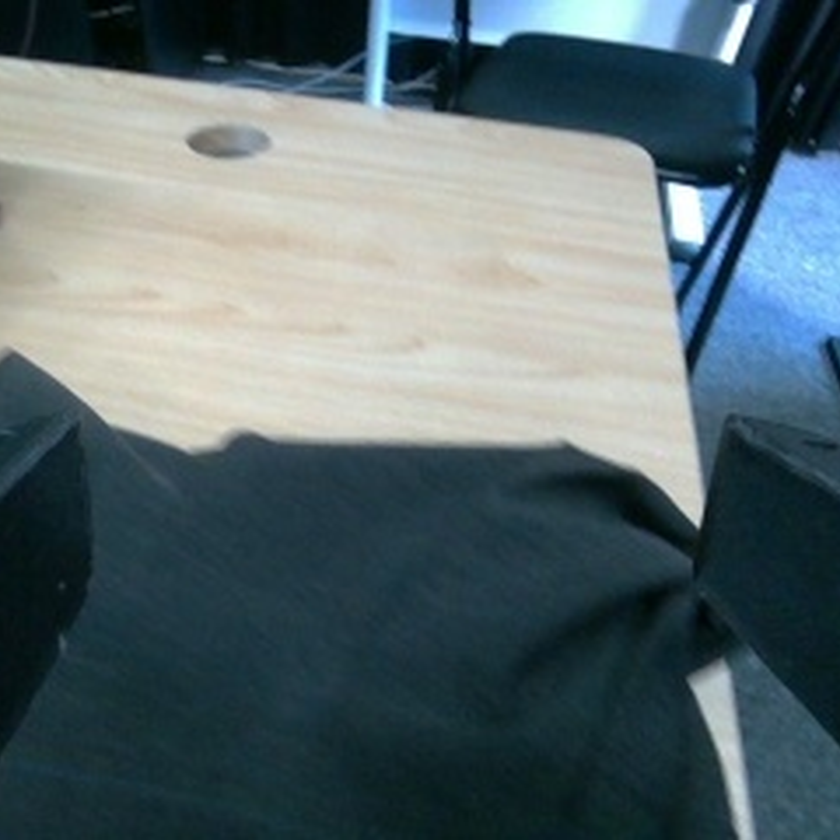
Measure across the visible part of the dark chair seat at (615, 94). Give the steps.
True size ≈ 37.3 cm
Edge pixels: (494, 55), (754, 139)
Size in pixels = √((754 − 494)² + (139 − 55)²) = 273 px
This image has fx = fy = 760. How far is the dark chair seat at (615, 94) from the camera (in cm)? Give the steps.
Depth = focal length × true size ÷ size in pixels = 760 × 37.3 ÷ 273 = 103.8 cm
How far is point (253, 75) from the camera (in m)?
2.141
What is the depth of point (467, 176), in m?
0.431
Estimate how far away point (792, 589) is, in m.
0.080
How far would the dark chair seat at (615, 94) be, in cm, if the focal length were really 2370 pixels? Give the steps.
Depth = focal length × true size ÷ size in pixels = 2370 × 37.3 ÷ 273 = 323.8 cm
